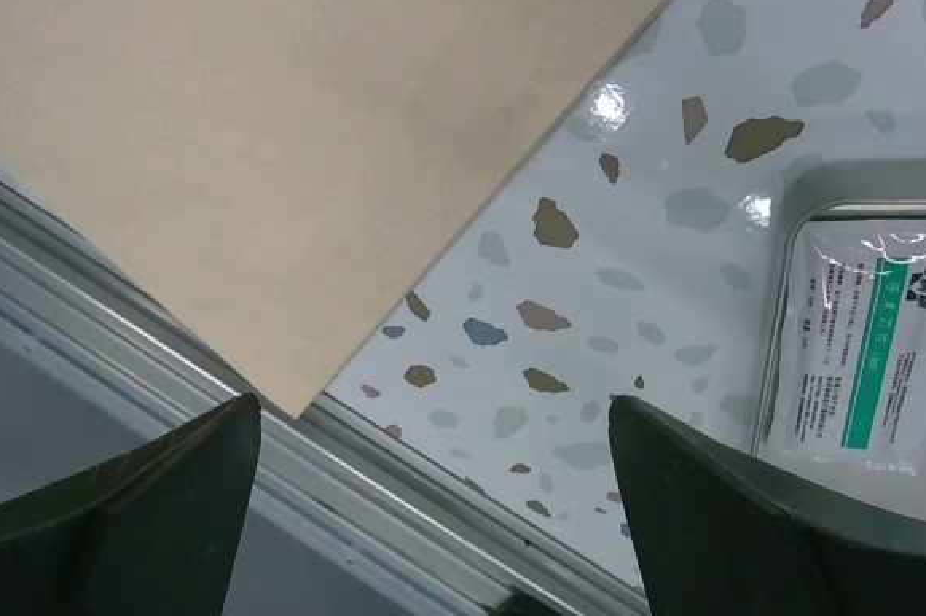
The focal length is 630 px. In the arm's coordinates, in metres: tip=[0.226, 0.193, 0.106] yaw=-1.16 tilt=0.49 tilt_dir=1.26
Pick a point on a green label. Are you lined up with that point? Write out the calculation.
Green label: pixel (893, 271)
Going straight down, the gripper lands at: (537, 247)
Error right in the image ≈ 0.107 m
Error up in the image ≈ 0.015 m, after correcting for the viewing angle (in raw pixels, the point is below the landing spot)
Image right, in the arm's axes = (cos(yaw), sin(yaw)) = (cos(-1.16), sin(-1.16)) = (0.399, -0.917)
Image up, in the arm's axes = (-sin(yaw), cos(yaw)) = (0.917, 0.399)
Move = error right · image right + error up · image up = 0.107 · (0.399, -0.917) + 0.015 · (0.917, 0.399) = (0.056, -0.092) m
Goal = tip + move = (0.226, 0.193) + (0.056, -0.092) = (0.282, 0.101) m
Length of the move = √(0.056² + (-0.092)²) = 0.108 m
Lined up (within 0.02 m)? 0.108 ≥ 0.02, so no
